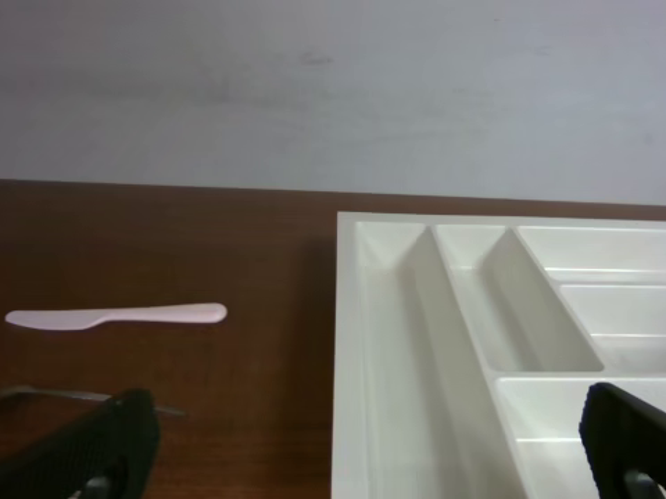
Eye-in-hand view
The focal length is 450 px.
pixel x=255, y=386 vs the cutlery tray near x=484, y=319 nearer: Pixel x=255, y=386.
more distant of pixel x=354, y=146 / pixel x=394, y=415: Pixel x=354, y=146.
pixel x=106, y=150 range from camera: 60.8 centimetres.
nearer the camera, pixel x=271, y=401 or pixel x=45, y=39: Pixel x=271, y=401.
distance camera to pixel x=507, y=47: 52.9 centimetres.
